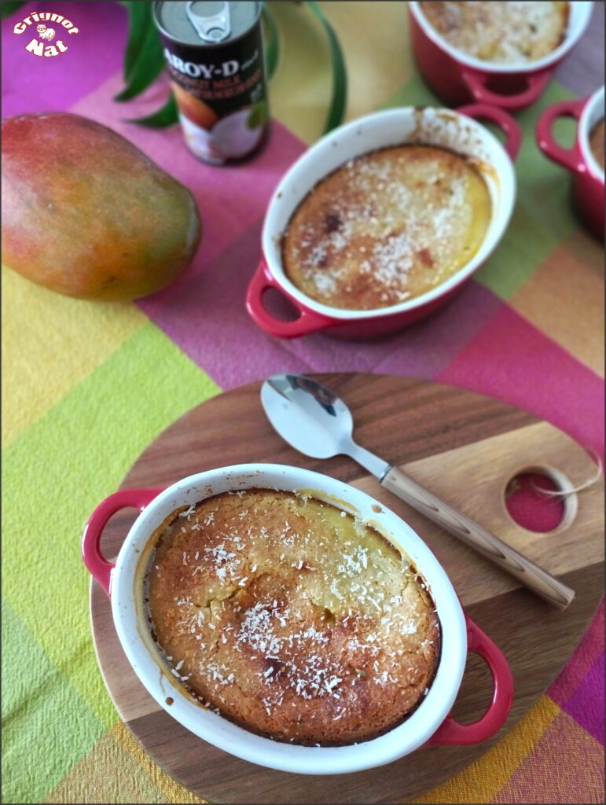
As for point (515, 2) and the caramelized crust at pixel (291, 617), the farther away is point (515, 2).
Of point (415, 579) and point (59, 347), the lower depth value goes to point (415, 579).
From where the picture was taken, the spoon wooden handle at pixel (479, 538) is about forty centimetres away.
